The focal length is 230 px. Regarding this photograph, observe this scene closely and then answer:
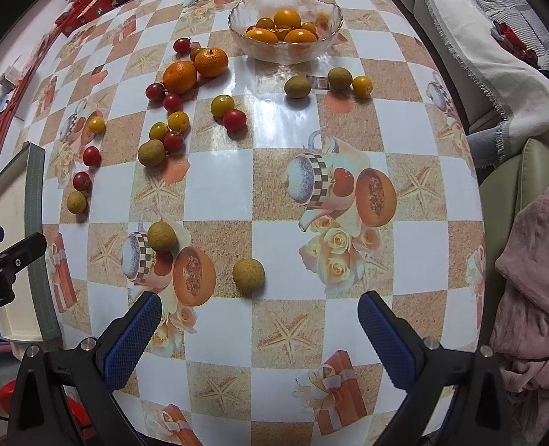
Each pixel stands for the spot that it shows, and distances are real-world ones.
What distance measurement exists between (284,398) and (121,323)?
0.18 metres

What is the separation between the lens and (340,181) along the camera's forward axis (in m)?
0.20

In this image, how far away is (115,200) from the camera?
0.673ft

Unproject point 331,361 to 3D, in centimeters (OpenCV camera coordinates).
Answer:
(5.3, 12.3, 17.8)

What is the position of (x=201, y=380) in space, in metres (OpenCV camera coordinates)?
(-0.067, 0.150, 0.179)

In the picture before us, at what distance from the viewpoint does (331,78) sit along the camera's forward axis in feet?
0.65

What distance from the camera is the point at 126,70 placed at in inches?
9.08

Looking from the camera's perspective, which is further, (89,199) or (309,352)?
(89,199)

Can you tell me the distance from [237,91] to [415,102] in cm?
19.9

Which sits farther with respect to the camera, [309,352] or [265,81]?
[265,81]

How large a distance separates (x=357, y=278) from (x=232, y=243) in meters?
0.11

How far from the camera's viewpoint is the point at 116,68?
0.23 meters

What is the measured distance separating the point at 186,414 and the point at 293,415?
0.367 feet

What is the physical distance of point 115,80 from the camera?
229 mm

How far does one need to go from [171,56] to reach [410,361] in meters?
0.36

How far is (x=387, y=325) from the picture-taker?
7.7cm

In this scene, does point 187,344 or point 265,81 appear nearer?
point 187,344

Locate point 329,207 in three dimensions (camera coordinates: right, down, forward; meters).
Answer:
(0.047, -0.013, 0.197)

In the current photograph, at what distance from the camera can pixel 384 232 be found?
191 millimetres

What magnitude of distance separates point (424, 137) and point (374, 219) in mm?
111

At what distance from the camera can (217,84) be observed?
219mm
